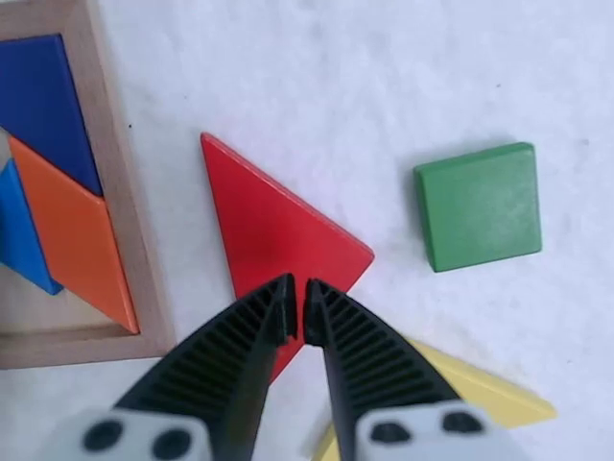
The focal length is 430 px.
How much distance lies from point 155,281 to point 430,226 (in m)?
0.095

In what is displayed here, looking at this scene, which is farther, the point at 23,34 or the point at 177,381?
the point at 23,34

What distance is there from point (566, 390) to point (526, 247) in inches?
2.61

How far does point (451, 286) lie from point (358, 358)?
0.071 m

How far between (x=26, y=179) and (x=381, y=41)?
0.392ft

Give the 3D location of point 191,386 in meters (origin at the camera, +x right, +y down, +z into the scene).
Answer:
(-0.025, 0.031, 0.087)

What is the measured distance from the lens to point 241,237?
14.3 centimetres

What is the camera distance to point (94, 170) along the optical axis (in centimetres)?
13.7

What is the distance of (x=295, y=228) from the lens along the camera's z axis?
0.141m

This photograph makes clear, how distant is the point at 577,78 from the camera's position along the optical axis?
0.134 meters

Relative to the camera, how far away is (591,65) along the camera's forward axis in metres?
0.133

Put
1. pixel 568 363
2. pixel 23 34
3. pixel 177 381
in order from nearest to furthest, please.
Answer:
pixel 177 381 < pixel 23 34 < pixel 568 363

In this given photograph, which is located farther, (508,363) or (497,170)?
(508,363)

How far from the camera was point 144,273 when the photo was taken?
0.147 metres

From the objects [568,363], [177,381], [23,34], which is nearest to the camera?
[177,381]

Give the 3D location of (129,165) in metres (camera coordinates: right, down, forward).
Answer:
(-0.061, -0.021, 0.141)

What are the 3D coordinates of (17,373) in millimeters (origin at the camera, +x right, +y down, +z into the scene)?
(-118, 56, 170)

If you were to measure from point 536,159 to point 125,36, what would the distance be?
0.136 metres

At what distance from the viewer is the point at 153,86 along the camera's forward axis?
13.8 centimetres

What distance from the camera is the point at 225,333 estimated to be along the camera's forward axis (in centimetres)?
10.3

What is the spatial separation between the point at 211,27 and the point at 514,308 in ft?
0.457

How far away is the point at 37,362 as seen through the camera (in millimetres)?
159

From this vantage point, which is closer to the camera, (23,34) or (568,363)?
(23,34)
